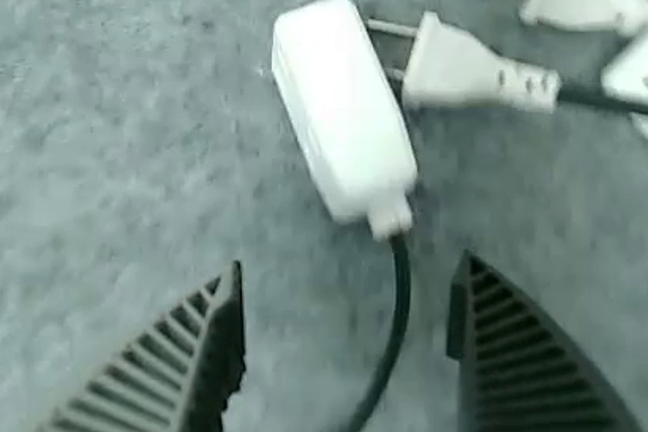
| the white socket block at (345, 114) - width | 2.2 centimetres |
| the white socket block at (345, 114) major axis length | 5.0 centimetres |
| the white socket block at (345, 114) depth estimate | 14.7 centimetres |
